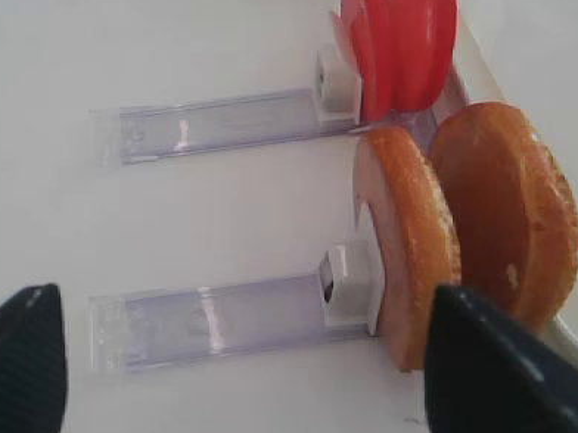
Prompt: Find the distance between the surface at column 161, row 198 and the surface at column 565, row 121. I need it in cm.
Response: around 21.8 cm

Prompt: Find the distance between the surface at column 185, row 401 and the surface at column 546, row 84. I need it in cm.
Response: around 25.7 cm

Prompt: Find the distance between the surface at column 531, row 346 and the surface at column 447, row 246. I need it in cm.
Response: around 14.9 cm

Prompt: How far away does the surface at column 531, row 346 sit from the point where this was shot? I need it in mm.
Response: around 100 mm

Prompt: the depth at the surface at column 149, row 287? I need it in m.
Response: around 0.344 m

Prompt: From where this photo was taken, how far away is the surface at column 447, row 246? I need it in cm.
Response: around 24.8 cm

